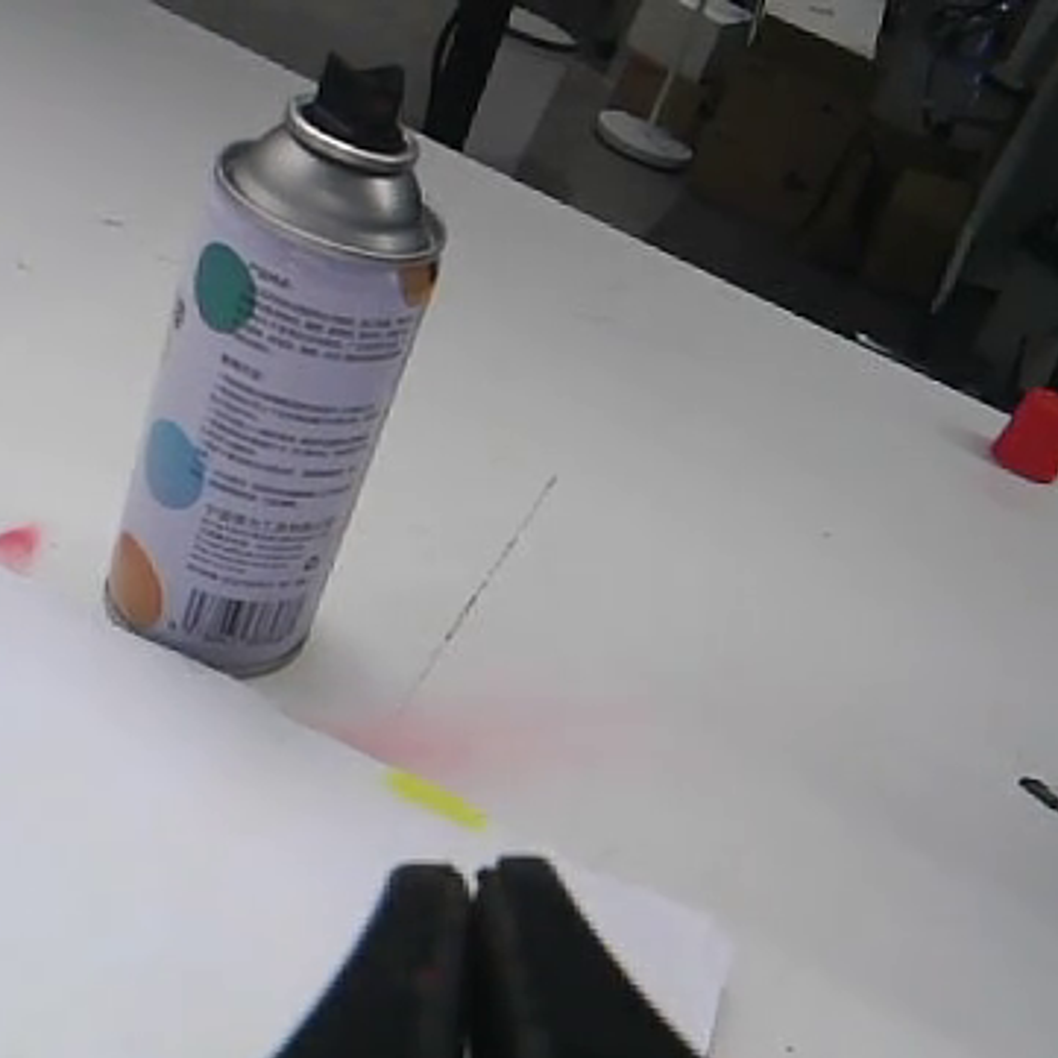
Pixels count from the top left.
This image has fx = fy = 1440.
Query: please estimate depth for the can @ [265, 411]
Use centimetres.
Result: It's roughly 35.3 centimetres from the lens.
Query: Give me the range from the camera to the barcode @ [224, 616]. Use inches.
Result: Estimated at 15.3 inches.
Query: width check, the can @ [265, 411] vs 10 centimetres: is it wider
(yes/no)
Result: no
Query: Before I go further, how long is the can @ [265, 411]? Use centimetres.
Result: I'd put the can @ [265, 411] at 15.9 centimetres.
